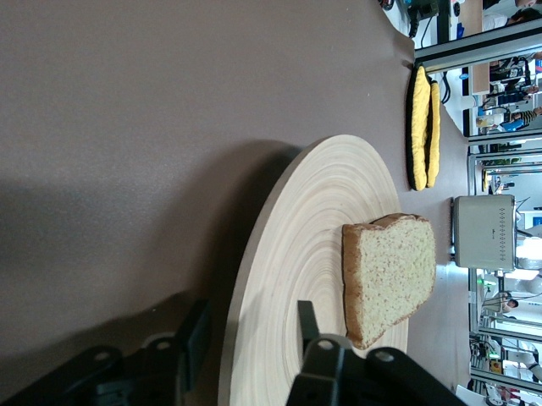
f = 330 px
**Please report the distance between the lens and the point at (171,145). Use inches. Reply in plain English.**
In this image, the depth of the point at (171,145) is roughly 6.8 inches.

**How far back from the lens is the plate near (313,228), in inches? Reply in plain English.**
The distance from the camera to the plate near (313,228) is 10.0 inches.

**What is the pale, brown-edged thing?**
It is a slice of bread.

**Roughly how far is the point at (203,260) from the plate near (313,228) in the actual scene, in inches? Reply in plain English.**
The straight-line distance between the point at (203,260) and the plate near (313,228) is 3.8 inches.

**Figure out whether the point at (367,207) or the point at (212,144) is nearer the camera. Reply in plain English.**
Between the point at (367,207) and the point at (212,144), the nearer to the camera turns out to be the point at (212,144).

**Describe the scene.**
The view is turned sideways and shows a grey-brown table with a slice of bread on a round, pale wooden plate or board. Black gripper fingers reach in from the bottom edge, and a toaster and a yellow and black item sit farther away. Behind the table is a busy indoor space with people and metal framing.

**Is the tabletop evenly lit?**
No, there are dark shadows across parts of the tabletop.

